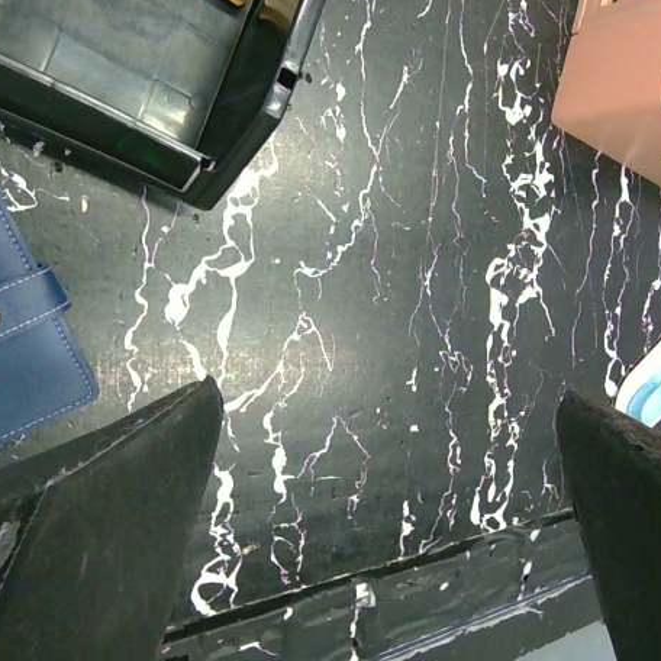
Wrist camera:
- Please report the distance between the fingertips and the blue cover at [15, 371]. Report lengths in inches. Roughly is fine.
= 7
- Robot self-check: advance 3 inches in gripper direction; still short of the black tray at [123, 65]?
= yep
- For alignment with the black tray at [123, 65], what lateral step should the arm take, in inches? Roughly is fine. Count right as positive.
= -5
